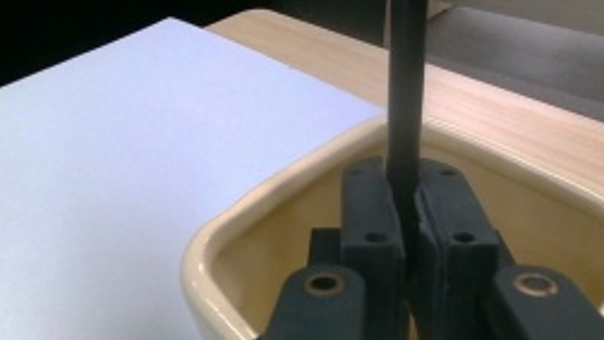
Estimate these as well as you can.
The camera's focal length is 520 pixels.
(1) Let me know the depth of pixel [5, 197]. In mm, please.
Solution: 334
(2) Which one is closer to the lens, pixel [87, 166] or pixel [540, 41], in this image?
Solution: pixel [87, 166]
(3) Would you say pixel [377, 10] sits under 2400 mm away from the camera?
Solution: Yes.
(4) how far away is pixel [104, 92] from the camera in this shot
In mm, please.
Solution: 426
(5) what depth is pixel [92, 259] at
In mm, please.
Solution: 279
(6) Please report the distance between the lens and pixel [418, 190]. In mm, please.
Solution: 94
